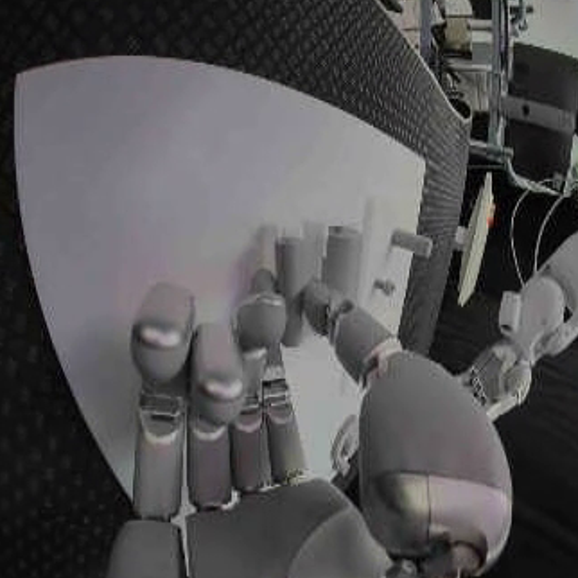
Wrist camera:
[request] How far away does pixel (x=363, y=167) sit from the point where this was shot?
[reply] roughly 7.5 inches
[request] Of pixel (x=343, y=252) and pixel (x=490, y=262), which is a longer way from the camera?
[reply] pixel (x=490, y=262)
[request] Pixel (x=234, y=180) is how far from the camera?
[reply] roughly 4.7 inches
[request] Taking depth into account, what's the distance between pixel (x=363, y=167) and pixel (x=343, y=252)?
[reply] roughly 3.1 inches
